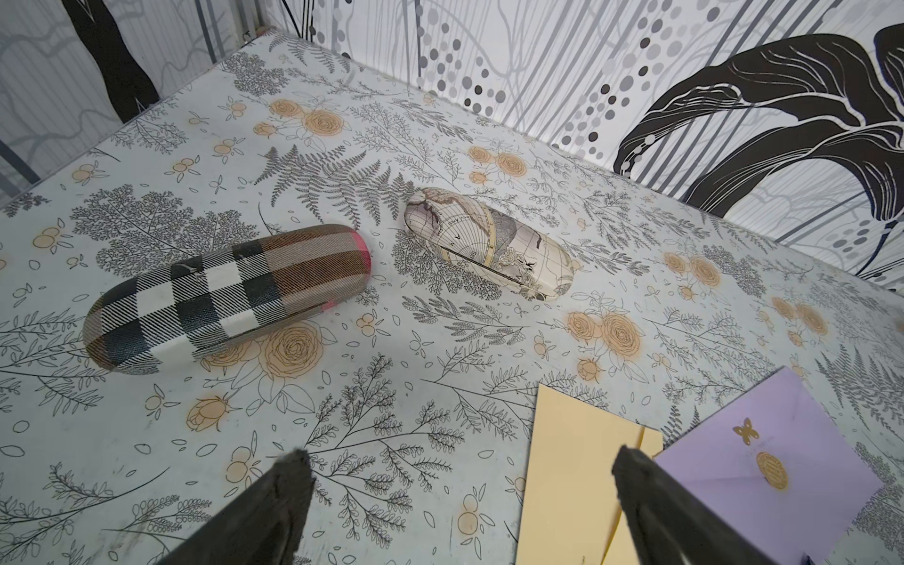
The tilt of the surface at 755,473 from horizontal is 3 degrees.
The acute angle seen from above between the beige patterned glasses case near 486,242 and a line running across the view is 20 degrees.
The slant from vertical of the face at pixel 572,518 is 88 degrees.
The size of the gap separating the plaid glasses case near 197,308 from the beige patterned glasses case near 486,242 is 0.043 meters.
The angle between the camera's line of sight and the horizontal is 55 degrees.
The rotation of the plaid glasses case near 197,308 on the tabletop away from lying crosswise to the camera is 31 degrees.
